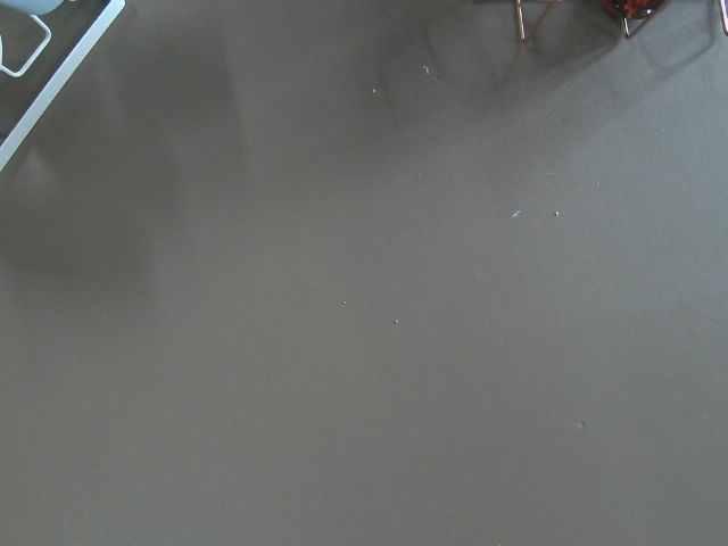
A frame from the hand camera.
(1) depth from camera for the surface at (101, 99)
Report lengths in centimetres. Round it. Answer in a sentence.
Solution: The estimated depth of the surface at (101, 99) from the camera is 40 cm.
(2) Is the surface at (162, 241) at less than 60 cm from the camera? (Y/N)
Solution: Y
(3) I'd like the distance from the camera to the surface at (19, 306). Report lengths in centimetres. Round it. Answer in a sentence.
Solution: By my estimate, the surface at (19, 306) is 38 cm from the camera.
(4) What's the camera's distance to the surface at (165, 296) in centimetres? Round it. Answer in a sentence.
Solution: The surface at (165, 296) lies at roughly 39 cm from the camera.
(5) Between the surface at (165, 296) and the surface at (27, 114), how far is it in centimetres? Round it. Answer in a sentence.
Solution: The straight-line distance between the surface at (27, 114) and the surface at (165, 296) is 17 cm.
(6) What is the Euclidean distance between the surface at (162, 241) and the surface at (397, 107) in centimetres? Round it. Answer in a sentence.
Solution: The actual distance between the surface at (162, 241) and the surface at (397, 107) is close to 21 cm.
